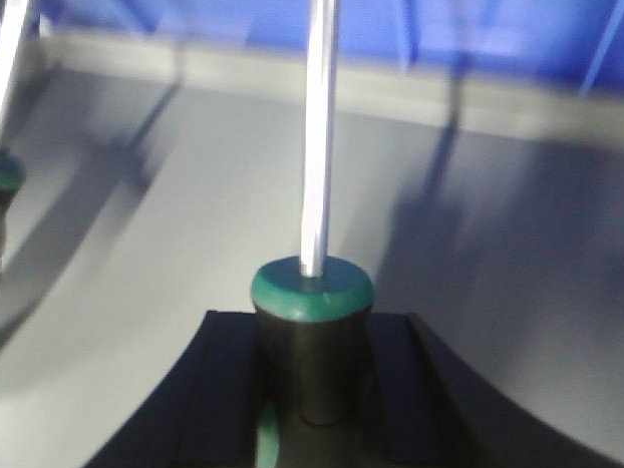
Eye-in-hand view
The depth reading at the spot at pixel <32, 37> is twenty-seven centimetres.
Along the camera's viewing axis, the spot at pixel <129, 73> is twenty-five centimetres out.
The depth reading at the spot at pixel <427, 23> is eighteen centimetres.
